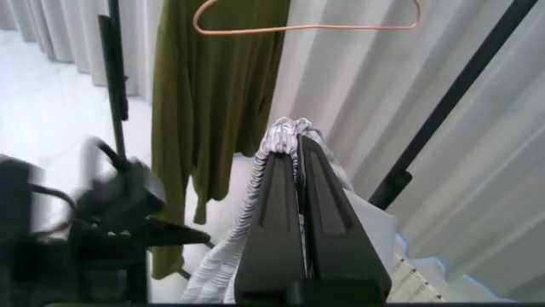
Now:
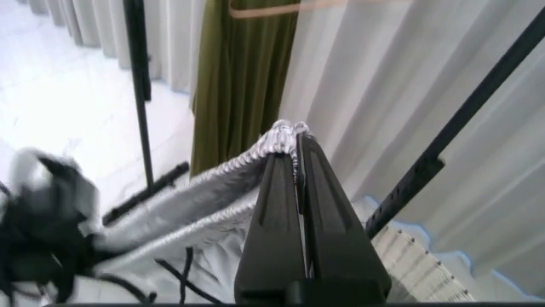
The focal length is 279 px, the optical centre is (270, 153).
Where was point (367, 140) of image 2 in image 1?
[343, 153]
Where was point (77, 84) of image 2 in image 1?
[49, 102]
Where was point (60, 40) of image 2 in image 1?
[31, 56]
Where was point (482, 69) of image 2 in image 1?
[444, 86]
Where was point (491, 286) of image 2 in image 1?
[465, 289]
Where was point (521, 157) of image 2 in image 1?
[483, 166]
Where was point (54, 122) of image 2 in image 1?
[22, 141]
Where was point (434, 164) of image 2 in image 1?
[403, 177]
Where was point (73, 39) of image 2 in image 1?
[45, 55]
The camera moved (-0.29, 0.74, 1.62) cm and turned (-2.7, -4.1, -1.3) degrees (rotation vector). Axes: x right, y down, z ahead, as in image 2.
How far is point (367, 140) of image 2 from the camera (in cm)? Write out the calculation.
Same point in image 1: (343, 153)
Lens distortion: small
Without the rotation = (343, 153) rotated by (2.7, 4.1, 1.3) degrees = (365, 142)
Shift in x = 365 - 367 = -2 px, too small to triangulate
Depth by eye ≈ 115.3 cm
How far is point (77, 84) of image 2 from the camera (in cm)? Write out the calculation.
Same point in image 1: (49, 102)
Lens distortion: small
Without the rotation = (49, 102) rotated by (2.7, 4.1, 1.3) degrees = (79, 87)
Shift in y = 87 - 84 = 3 px, too small to triangulate
Depth by eye ≈ 146.3 cm
